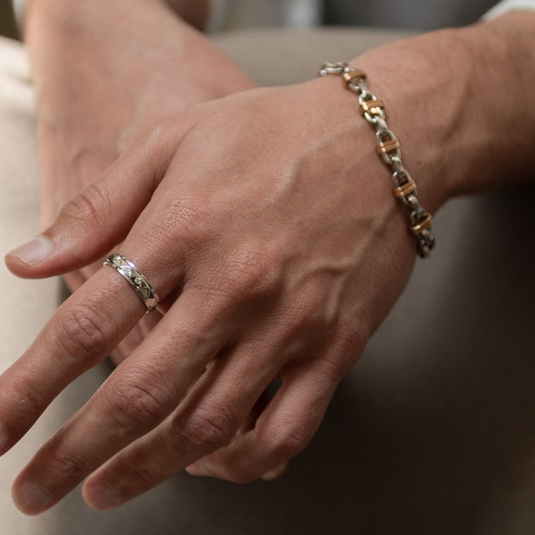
How long is the silver ring at its longest point, in cm? Number only.
Answer:
2.1
Compute the depth of the silver ring in camera coordinates. Measure in cm. Number only.
Answer:
37.2
